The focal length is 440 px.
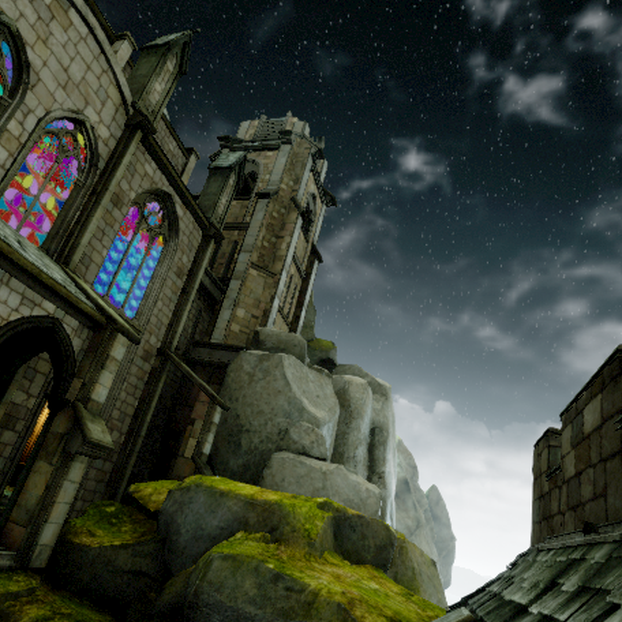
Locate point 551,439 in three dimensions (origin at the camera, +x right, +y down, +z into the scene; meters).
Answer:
(4.20, 2.30, 8.01)

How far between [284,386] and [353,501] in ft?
16.6

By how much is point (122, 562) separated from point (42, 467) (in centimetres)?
275

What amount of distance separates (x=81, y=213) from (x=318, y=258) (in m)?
17.0

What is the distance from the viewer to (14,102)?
36.4 feet

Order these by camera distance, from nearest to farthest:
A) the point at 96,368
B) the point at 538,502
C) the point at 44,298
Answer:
the point at 538,502, the point at 44,298, the point at 96,368

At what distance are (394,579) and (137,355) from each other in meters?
13.2

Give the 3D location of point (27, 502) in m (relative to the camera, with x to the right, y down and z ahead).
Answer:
(-6.11, 4.13, 8.67)

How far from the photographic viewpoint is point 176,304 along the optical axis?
724 inches

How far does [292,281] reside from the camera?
26067 millimetres

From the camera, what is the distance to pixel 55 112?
12.2m

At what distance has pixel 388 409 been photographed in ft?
84.0

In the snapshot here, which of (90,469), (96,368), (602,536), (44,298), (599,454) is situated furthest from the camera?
(90,469)

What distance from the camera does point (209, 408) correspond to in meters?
15.4

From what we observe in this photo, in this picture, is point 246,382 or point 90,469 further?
point 246,382

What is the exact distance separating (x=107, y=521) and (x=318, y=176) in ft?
77.9

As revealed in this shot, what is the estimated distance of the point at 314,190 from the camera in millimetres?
28541

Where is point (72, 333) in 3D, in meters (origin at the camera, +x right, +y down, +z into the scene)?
(-5.74, 0.54, 9.97)

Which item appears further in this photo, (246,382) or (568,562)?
(246,382)

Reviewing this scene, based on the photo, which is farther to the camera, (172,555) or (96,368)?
(96,368)

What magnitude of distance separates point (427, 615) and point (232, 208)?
22.1m

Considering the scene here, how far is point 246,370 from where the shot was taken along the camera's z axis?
18.2m

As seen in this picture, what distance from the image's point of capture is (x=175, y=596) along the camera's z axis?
7.92 metres
